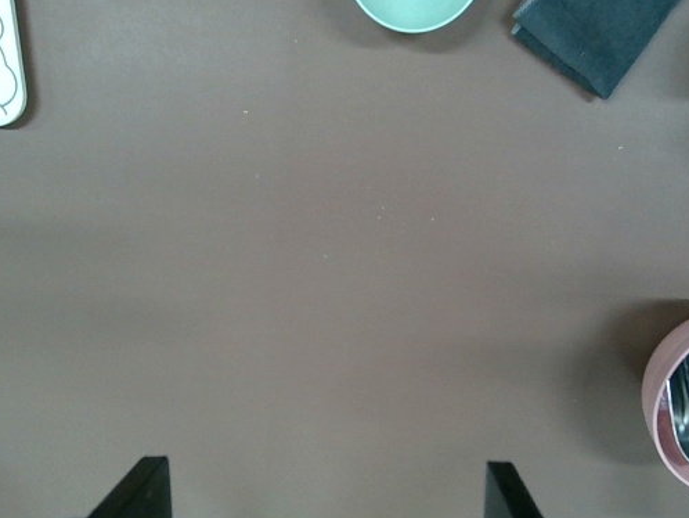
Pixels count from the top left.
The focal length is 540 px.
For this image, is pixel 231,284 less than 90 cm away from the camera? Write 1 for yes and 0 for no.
1

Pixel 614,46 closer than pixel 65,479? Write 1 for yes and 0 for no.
1

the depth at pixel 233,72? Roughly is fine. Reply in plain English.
The image puts pixel 233,72 at a depth of 53 cm.

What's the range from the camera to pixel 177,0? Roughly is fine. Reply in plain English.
The distance from the camera to pixel 177,0 is 52 cm.

